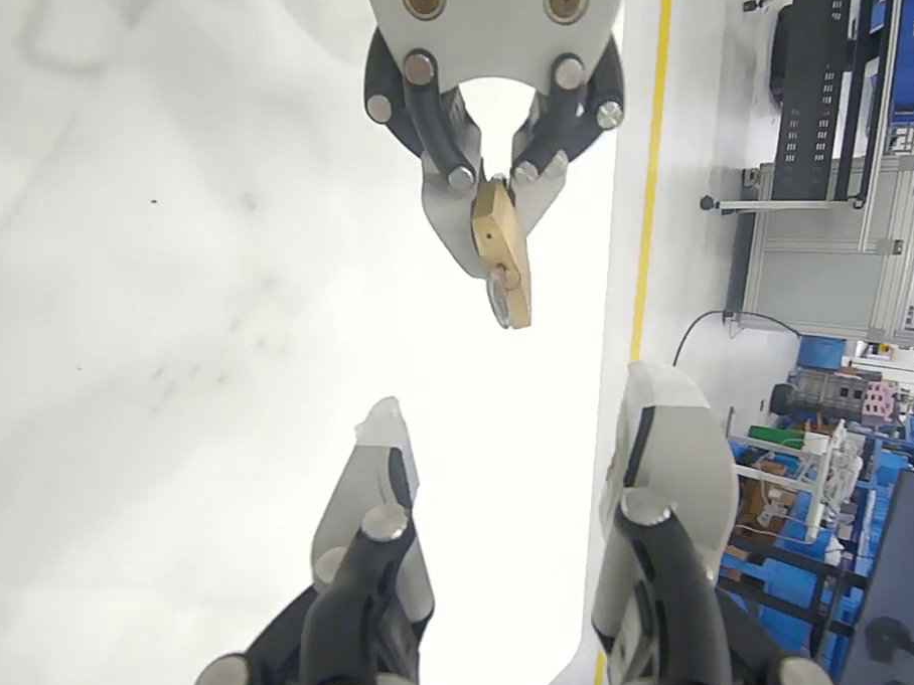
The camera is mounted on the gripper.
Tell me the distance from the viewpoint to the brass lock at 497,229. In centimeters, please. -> About 16.6 centimeters
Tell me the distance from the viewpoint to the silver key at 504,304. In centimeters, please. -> About 19.0 centimeters
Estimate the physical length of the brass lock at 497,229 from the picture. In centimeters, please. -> About 5.7 centimeters
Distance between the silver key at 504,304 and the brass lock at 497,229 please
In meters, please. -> About 0.032 meters
